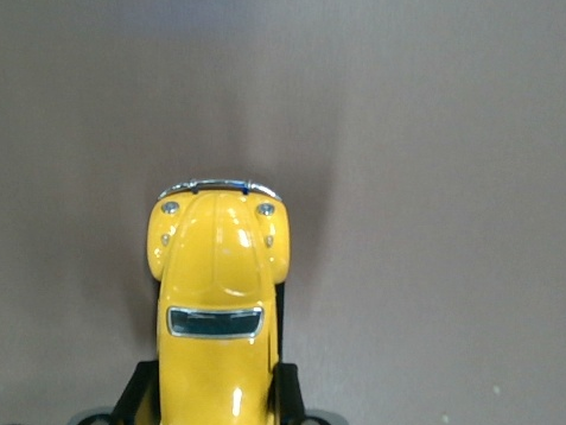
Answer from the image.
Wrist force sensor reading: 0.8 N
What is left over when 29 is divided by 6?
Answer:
The remainder is 5, since 6 times 4 is 24.
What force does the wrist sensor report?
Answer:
The wrist sensor reports a force of 0.8 N.
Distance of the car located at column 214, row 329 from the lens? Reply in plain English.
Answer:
13.7 centimetres, roughly.
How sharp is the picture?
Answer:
It is a little soft and grainy, but the main shapes are clear.
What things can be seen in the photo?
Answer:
A yellow toy car, black gripper fingers, a grey surface
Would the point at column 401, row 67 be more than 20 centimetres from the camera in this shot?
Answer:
no
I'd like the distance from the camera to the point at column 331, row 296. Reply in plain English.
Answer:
The point at column 331, row 296 sits about 17.4 centimetres away.
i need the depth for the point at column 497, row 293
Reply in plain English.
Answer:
It's about 18.1 centimetres away.
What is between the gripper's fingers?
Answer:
The yellow toy car
